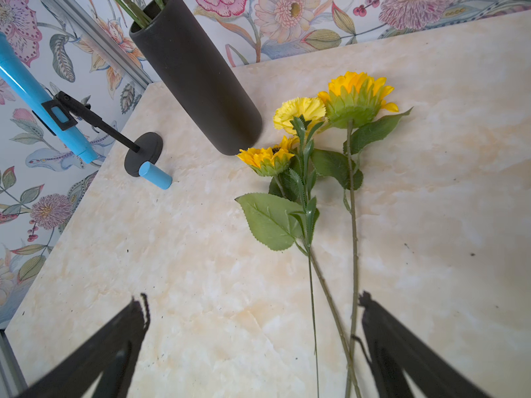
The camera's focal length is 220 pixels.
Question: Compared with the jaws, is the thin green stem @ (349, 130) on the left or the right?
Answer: Right

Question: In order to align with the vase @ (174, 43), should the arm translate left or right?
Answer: Left

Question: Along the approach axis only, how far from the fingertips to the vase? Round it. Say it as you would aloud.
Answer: Twenty-three centimetres

